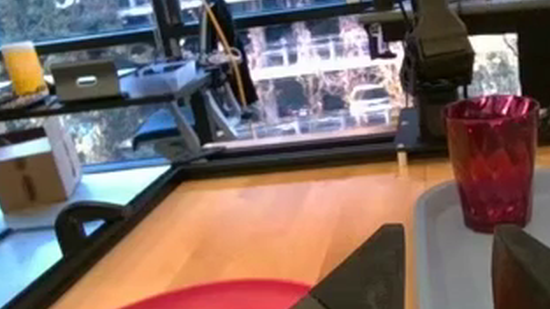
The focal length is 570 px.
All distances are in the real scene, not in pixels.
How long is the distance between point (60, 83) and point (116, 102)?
182 mm

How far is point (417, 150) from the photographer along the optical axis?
0.740 metres

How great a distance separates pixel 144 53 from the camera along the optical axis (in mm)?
3407

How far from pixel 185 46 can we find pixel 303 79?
2.270 feet

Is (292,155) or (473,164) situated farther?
(292,155)

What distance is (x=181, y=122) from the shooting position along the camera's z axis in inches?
94.12

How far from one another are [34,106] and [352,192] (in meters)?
1.490

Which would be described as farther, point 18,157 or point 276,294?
point 18,157

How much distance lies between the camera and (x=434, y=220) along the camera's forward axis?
1.798 ft

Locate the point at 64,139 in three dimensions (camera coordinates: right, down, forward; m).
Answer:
(-0.947, -0.070, 2.869)

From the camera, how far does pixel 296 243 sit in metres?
0.582

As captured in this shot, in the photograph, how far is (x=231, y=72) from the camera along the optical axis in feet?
7.994

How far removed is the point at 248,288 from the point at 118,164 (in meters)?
2.927

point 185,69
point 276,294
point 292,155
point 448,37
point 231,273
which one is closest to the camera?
point 276,294

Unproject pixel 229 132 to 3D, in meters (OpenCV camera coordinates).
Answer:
(-0.181, -0.094, 2.505)

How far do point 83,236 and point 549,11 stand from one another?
2.932 ft

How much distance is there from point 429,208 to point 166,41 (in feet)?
9.710

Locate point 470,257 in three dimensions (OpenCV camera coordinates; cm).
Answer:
(17.1, 9.1, 47.9)

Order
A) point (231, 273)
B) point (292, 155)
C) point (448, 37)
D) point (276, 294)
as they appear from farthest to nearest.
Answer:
point (292, 155) > point (448, 37) > point (231, 273) > point (276, 294)

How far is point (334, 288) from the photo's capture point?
76 mm

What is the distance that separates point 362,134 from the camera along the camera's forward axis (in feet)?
2.761

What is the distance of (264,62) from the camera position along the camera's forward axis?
3.200 meters

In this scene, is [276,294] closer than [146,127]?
Yes
